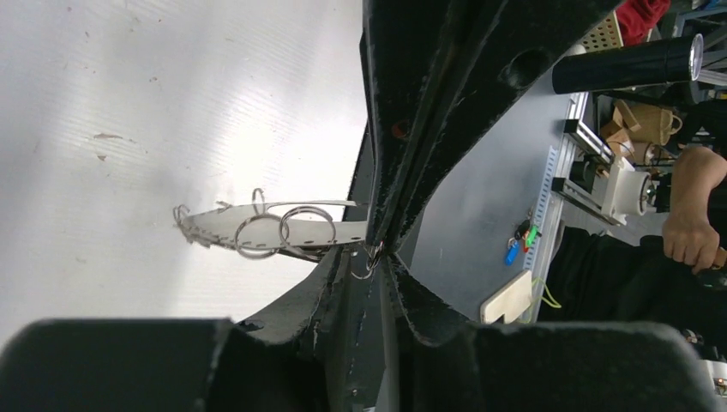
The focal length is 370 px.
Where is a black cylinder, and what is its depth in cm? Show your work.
Position in the image: (657, 62)
Edge pixels: (625, 47), (631, 86)
Size in the image = sqrt((631 - 625)^2 + (86 - 47)^2) = 39 px
Physical size: about 6.7 cm
Distance = focal length * physical size / size in the image = 370 * 6.7 / 39 = 63.6 cm
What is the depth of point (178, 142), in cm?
30.6
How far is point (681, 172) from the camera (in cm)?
80.3
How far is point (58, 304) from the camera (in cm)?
26.9
